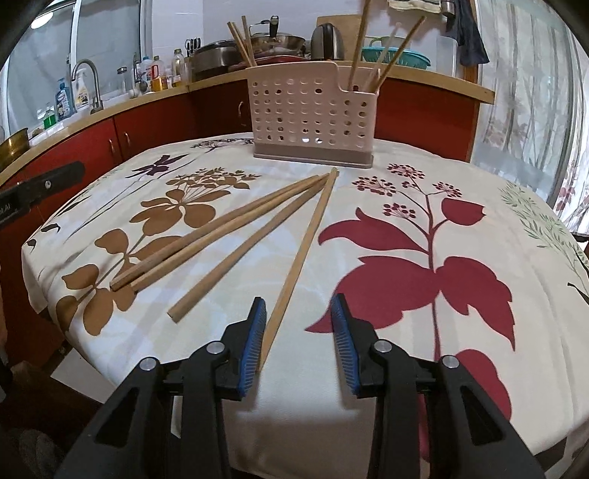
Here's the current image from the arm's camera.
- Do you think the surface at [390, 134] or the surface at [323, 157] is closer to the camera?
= surface at [323, 157]
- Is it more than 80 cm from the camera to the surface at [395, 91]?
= No
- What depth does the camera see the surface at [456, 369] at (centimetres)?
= 5.9
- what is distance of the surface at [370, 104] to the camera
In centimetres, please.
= 24.5
